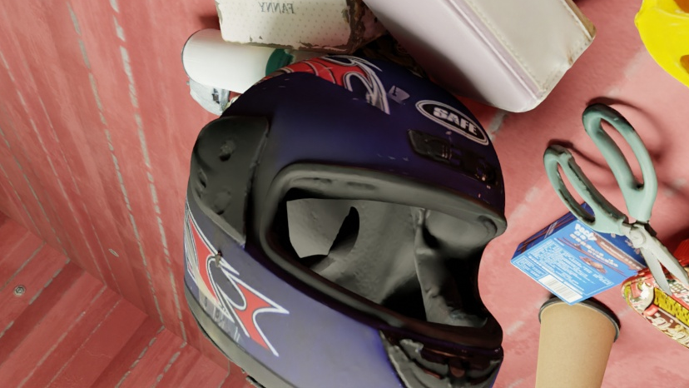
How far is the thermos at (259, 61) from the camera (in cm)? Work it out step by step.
Edge pixels: (181, 60), (322, 54)
True size across the line of sight ~ 14.8 cm
Size in pixels = sqrt((322 - 181)**2 + (60 - 54)**2) = 141 px
Focal length ~ 760 px
Depth = focal length * true size / size in pixels = 760 * 14.8 / 141 = 79.8 cm
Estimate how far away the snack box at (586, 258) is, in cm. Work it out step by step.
Edge pixels: (511, 259), (645, 267)
True size across the line of sight ~ 14.1 cm
Size in pixels = sqrt((645 - 511)**2 + (267 - 259)**2) = 134 px
Depth = focal length * true size / size in pixels = 760 * 14.1 / 134 = 80.0 cm
